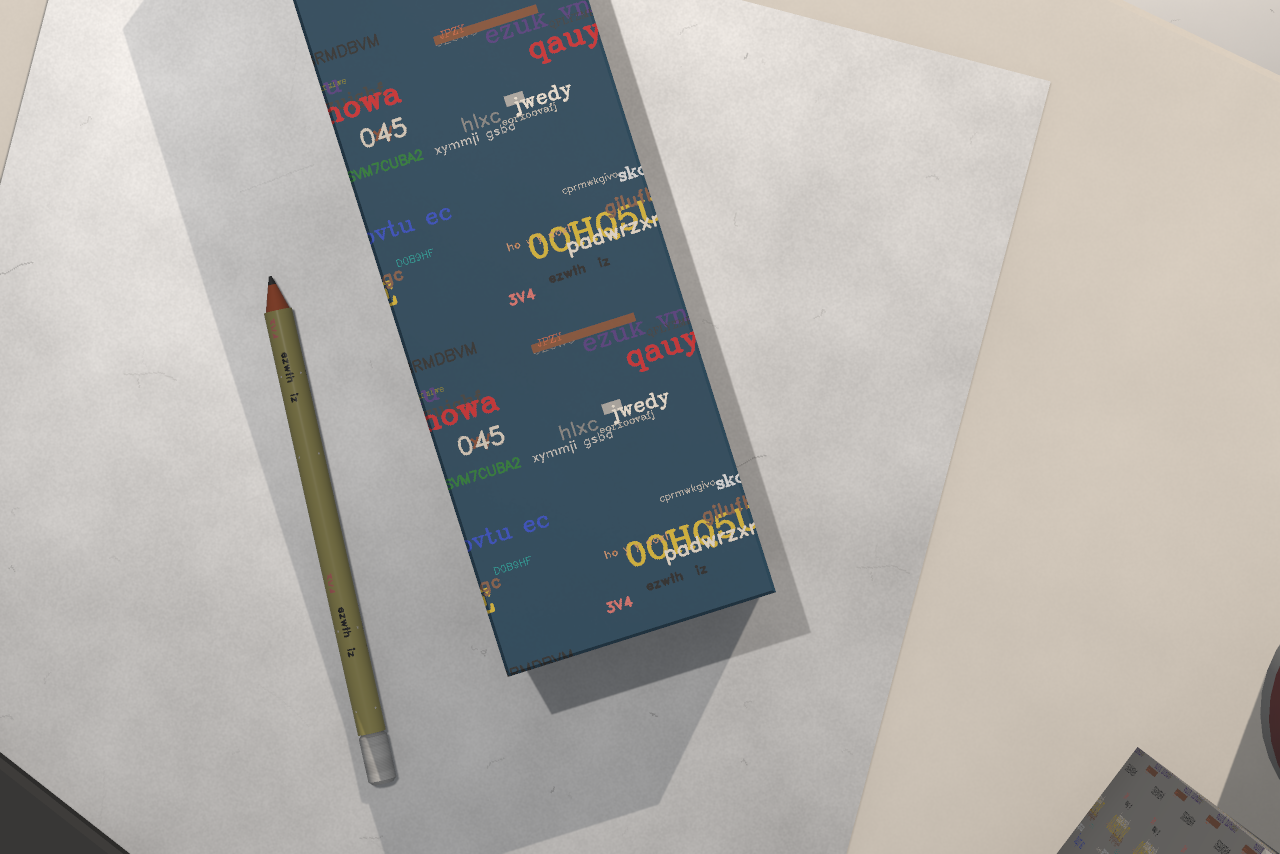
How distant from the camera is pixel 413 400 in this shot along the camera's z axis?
98.7 cm

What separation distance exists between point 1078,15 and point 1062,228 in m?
0.055

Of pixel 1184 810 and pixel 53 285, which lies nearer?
pixel 1184 810

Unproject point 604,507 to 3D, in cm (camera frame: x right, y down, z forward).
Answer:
(-0.9, 1.9, 92.0)

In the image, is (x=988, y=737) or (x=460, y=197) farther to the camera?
(x=988, y=737)

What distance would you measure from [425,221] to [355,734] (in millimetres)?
148

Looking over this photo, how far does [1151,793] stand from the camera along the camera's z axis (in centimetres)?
92.7

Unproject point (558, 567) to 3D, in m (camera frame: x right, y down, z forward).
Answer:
(-0.020, 0.034, 0.921)

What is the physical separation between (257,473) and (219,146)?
0.280ft

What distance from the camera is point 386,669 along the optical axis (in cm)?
98.8

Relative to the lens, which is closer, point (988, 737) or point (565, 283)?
point (565, 283)

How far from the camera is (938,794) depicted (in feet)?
3.247

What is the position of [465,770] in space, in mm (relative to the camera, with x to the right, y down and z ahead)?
(-45, 89, 988)

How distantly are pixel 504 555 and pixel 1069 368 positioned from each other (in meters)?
0.166

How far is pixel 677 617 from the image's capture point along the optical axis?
92.1 cm

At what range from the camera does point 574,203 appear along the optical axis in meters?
0.920

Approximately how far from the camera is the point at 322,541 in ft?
3.217

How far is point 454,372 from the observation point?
3.019 feet

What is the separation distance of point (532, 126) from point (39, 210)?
148 mm

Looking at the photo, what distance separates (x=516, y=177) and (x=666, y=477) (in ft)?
0.266

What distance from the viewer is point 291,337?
980mm
